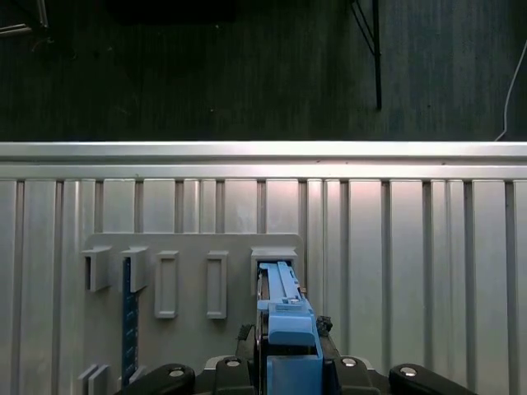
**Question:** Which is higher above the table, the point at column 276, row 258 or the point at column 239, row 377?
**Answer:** The point at column 239, row 377.

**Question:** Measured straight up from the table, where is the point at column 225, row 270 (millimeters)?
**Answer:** 16 millimeters.

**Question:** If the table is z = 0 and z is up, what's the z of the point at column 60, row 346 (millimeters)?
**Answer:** 0 millimeters.

